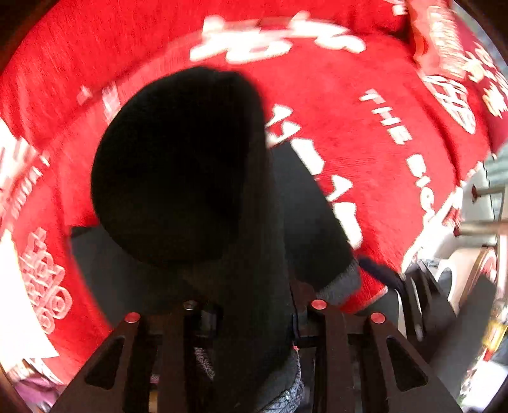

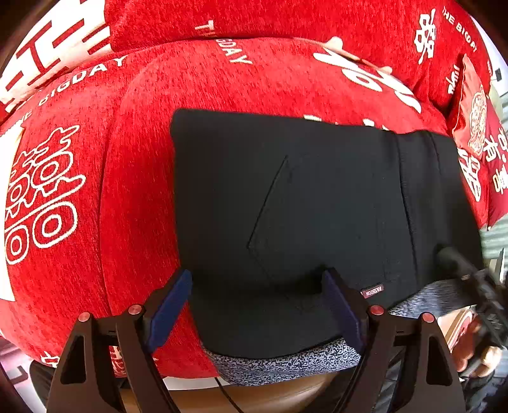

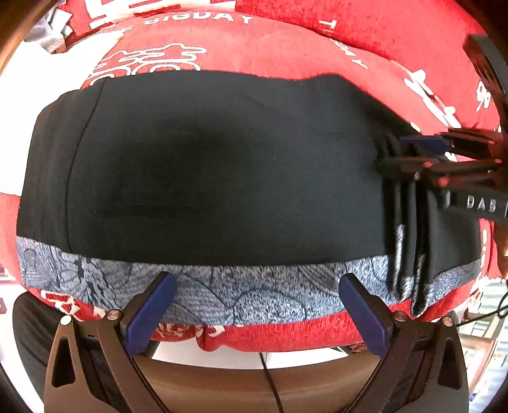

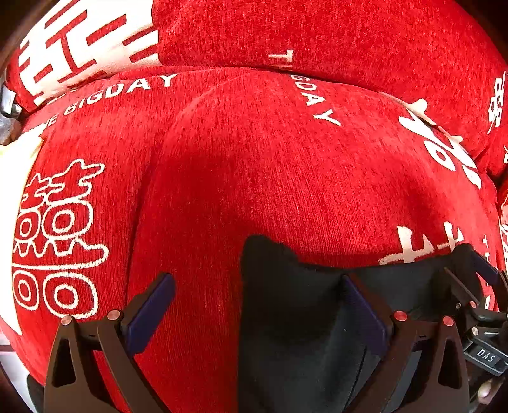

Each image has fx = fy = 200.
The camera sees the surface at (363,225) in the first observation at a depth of 8.4 in.
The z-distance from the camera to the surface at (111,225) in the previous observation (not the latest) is 3.8 in.
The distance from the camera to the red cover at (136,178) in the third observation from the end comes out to 6.5 in.
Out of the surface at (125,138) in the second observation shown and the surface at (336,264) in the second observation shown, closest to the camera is the surface at (336,264) in the second observation shown.
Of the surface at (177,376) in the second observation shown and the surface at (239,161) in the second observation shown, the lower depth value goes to the surface at (239,161) in the second observation shown.
